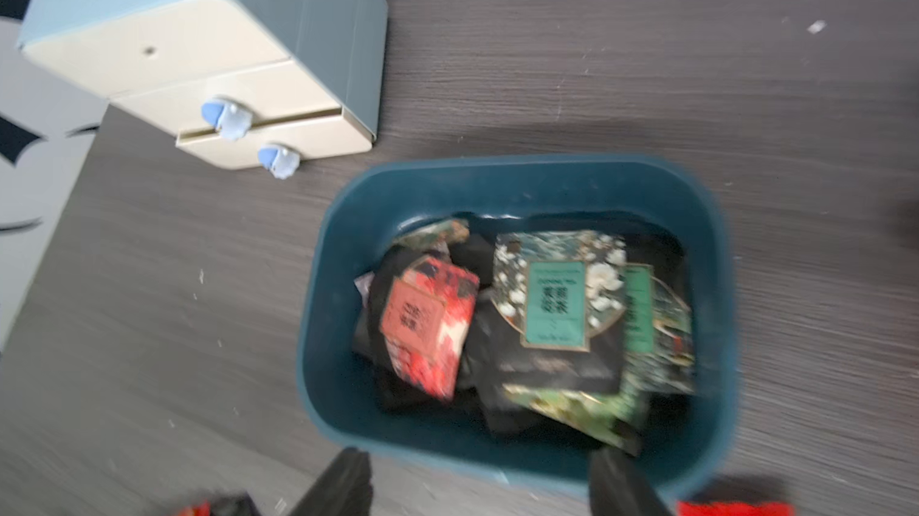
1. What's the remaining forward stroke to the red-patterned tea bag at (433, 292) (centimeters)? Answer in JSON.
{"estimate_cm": 15.5}
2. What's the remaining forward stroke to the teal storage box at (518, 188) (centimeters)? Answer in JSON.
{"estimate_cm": 19.1}
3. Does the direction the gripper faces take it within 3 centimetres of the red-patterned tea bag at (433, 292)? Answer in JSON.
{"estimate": false}
